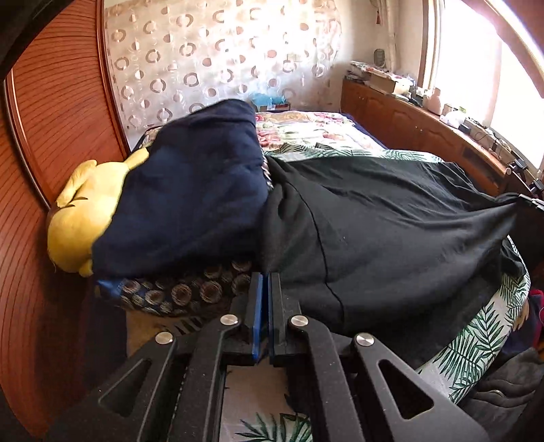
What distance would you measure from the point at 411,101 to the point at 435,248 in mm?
1774

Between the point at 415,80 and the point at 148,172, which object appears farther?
the point at 415,80

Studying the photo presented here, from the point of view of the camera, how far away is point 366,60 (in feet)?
5.022

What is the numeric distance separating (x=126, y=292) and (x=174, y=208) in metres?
0.085

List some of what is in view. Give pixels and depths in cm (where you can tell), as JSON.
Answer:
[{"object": "soft black cloth garment", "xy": [390, 218], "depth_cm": 25.9}, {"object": "dark blue blanket", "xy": [191, 190], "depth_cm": 19.0}, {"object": "yellow plush toy", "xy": [81, 218]}]

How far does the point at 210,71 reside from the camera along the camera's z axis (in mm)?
1420

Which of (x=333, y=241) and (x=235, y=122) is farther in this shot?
(x=235, y=122)

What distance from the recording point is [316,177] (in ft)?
1.044

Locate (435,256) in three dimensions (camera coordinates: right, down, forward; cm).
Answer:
(21.4, 3.5, 20.3)

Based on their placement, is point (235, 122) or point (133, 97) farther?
point (133, 97)

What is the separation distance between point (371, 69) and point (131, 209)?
6.825 feet

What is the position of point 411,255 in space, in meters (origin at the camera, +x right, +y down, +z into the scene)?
(0.172, 0.031, 0.207)

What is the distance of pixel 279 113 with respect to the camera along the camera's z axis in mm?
1310

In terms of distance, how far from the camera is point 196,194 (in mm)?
185

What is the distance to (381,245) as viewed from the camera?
0.212 meters

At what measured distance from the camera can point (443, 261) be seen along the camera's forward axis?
0.196m

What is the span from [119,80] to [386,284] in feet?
7.252

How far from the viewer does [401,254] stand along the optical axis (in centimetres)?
20.8
